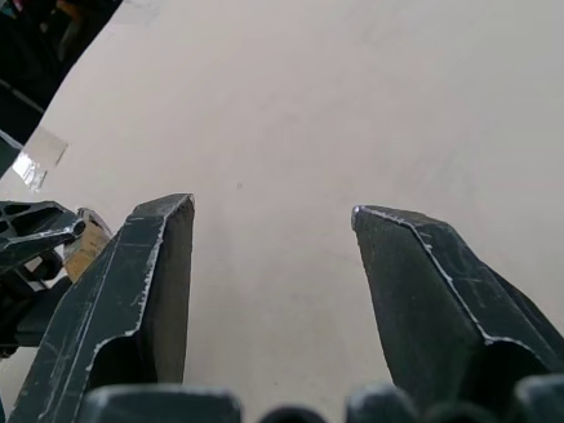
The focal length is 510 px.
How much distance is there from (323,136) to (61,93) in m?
0.41

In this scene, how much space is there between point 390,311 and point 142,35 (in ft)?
1.53

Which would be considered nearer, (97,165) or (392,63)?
(392,63)

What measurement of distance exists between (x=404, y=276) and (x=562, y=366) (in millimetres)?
24

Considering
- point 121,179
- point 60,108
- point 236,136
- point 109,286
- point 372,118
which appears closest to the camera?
point 109,286

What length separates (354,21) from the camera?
0.29 m

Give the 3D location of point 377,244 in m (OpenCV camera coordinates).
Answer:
(0.017, 0.006, 0.095)

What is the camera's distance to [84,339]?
0.201 feet

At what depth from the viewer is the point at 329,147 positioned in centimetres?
25.5

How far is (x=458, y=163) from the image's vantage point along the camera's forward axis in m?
0.21

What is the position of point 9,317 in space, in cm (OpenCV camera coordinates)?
(-9.8, 3.9, 17.7)

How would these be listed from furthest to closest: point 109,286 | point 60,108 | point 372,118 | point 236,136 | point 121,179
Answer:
point 60,108, point 121,179, point 236,136, point 372,118, point 109,286

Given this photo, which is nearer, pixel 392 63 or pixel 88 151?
pixel 392 63

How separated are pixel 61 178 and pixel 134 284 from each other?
421 millimetres

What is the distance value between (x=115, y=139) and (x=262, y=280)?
23.4 cm

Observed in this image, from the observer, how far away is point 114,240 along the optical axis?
7.4 cm

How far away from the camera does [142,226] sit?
0.253 ft

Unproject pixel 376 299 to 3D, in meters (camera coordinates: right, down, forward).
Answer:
(0.017, 0.016, 0.095)

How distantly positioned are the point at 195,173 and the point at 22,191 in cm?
26.7

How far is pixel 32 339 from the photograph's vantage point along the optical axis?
0.17 metres

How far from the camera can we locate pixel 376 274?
3.75 inches

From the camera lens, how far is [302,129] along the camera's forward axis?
273mm

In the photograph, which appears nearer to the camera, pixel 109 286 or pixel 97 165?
pixel 109 286
